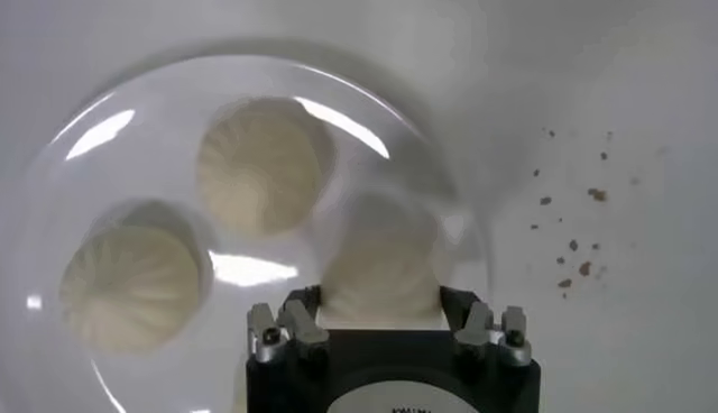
<question>Farther one, point 162,95 or point 604,304?</question>
<answer>point 604,304</answer>
<question>Let me know the depth of point 95,20. Use centimeters.</question>
<answer>25.0 centimeters</answer>
<question>Camera-to-point 60,82 range? Use centimeters.</question>
<answer>24.9 centimeters</answer>
<question>Which is at a greater distance from the camera, point 94,254 or point 425,74?</question>
<answer>point 425,74</answer>
<question>Tell me how far into the scene point 536,338 sits, measured from the camera. Use centimeters.</question>
<answer>27.7 centimeters</answer>
<question>How far apart are point 425,74 and point 536,338 in real space, point to point? Use centimeters.</question>
<answer>21.4 centimeters</answer>
